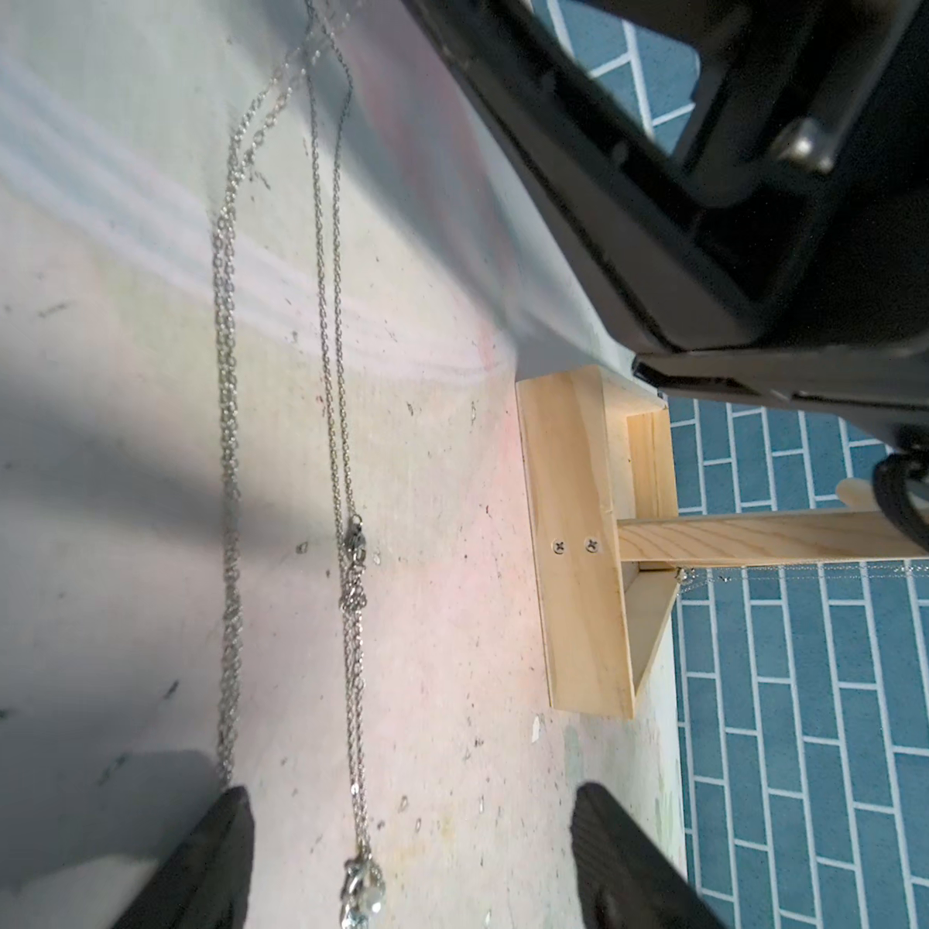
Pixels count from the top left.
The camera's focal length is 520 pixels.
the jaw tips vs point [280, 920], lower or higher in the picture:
higher
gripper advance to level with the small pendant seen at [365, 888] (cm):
1
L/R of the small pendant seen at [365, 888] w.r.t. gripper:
left
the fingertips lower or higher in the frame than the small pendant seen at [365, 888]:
higher
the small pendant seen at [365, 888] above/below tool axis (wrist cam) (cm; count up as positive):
-5
